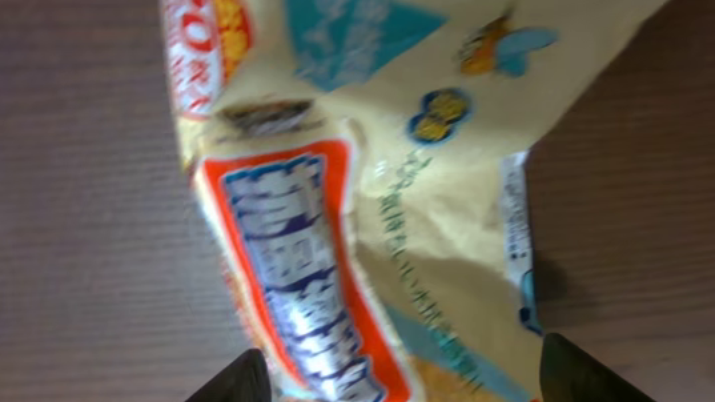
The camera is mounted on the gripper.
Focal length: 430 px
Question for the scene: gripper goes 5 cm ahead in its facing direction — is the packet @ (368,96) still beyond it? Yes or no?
No.
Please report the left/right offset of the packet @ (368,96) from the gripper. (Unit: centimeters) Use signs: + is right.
-0.6
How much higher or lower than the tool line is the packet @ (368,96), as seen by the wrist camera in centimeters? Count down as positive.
-5.6
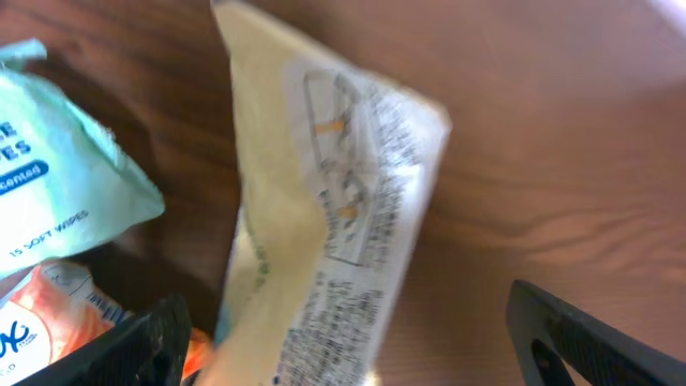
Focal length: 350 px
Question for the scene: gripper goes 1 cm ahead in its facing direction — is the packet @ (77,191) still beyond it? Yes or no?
Yes.
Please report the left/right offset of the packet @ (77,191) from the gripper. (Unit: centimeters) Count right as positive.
-8.2
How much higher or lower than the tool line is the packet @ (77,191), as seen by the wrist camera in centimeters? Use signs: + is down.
-2.6
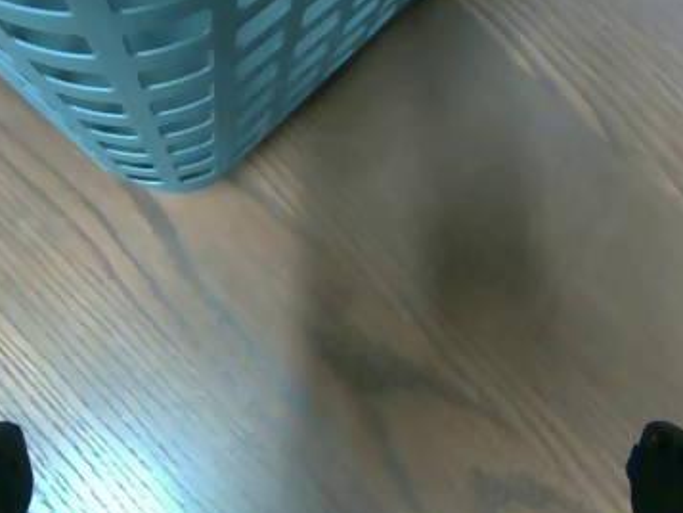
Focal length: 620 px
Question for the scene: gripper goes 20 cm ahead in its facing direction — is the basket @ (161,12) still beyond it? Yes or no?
No.
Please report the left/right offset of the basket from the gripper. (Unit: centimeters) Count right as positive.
-4.4
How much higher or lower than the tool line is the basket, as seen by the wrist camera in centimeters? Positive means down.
-5.4
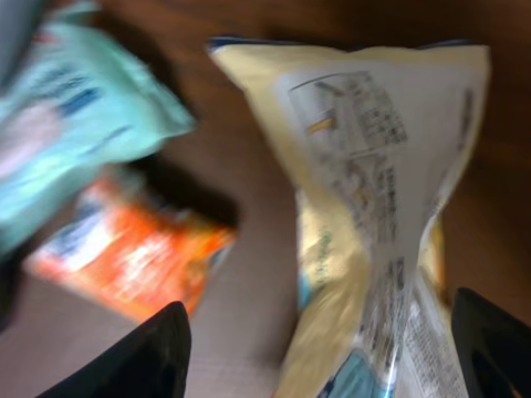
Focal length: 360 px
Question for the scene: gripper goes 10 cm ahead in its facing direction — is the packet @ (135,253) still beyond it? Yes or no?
No.
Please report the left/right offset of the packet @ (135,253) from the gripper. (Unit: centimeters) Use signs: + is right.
-7.2
